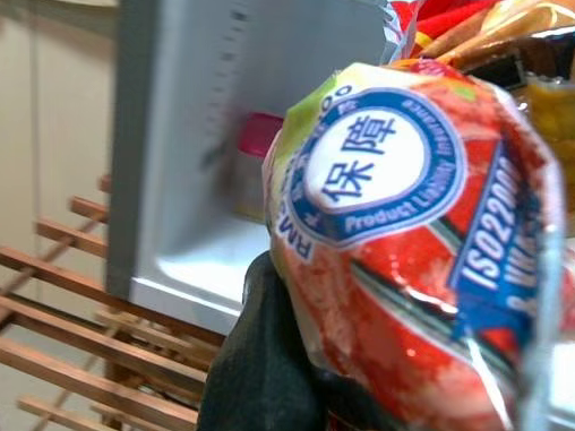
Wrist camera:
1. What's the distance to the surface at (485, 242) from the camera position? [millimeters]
60 millimeters.
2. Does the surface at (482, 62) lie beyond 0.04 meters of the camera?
Yes.
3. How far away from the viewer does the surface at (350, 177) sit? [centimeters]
6.0 centimeters.
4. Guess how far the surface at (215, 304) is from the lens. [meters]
0.304 meters.
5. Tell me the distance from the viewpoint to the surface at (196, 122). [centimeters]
27.8 centimeters.
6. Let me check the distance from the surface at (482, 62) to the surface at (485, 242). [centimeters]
2.6 centimeters.
